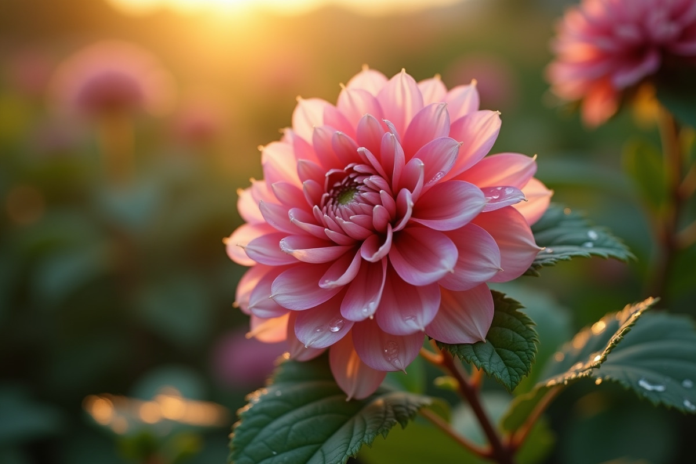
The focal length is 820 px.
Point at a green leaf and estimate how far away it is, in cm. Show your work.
Position in the image: (572, 239)
Edge pixels: (535, 235), (632, 253)
Span in the image = √((632 − 535)² + (253 − 235)²) = 99 px
Physical span ≈ 3.2 cm
Distance = focal length × physical span / span in the image = 820 × 3.2 / 99 = 26.5 cm
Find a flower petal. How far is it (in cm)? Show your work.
Position in the image: (501, 170)
Edge pixels: (456, 177), (536, 166)
Span in the image = √((536 − 456)² + (177 − 166)²) = 81 px
Physical span ≈ 2.5 cm
Distance = focal length × physical span / span in the image = 820 × 2.5 / 81 = 25.3 cm
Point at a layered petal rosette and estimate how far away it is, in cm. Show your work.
Position in the image: (384, 227)
Edge pixels: (270, 341), (495, 112)
Span in the image = √((495 − 270)² + (341 − 112)²) = 321 px
Physical span ≈ 9.9 cm
Distance = focal length × physical span / span in the image = 820 × 9.9 / 321 = 25.3 cm
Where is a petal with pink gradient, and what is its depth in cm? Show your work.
Position in the image: (449, 205)
Edge pixels: (411, 216), (484, 195)
Span in the image = √((484 − 411)² + (216 − 195)²) = 76 px
Physical span ≈ 2.3 cm
Distance = focal length × physical span / span in the image = 820 × 2.3 / 76 = 24.8 cm
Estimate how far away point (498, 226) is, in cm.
24.9
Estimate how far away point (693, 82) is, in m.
0.355
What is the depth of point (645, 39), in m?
0.355
